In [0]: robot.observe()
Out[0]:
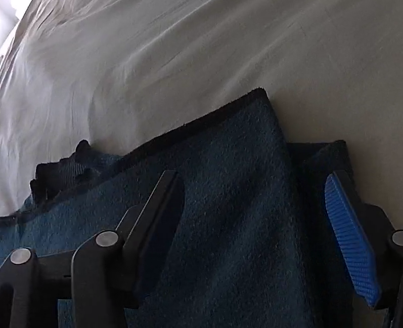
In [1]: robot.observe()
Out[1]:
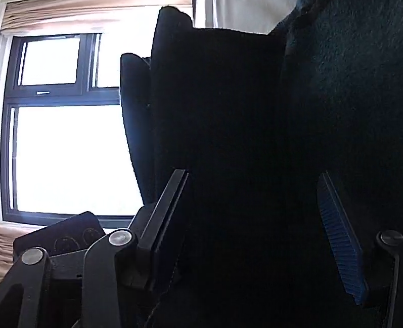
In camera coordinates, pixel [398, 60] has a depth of 9.9 cm.
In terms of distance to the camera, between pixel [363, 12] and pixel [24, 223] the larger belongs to pixel [24, 223].
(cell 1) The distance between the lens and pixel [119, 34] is 255.7 cm.
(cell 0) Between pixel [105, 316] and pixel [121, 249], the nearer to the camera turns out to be pixel [105, 316].
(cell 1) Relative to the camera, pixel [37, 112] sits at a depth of 252.9 cm.
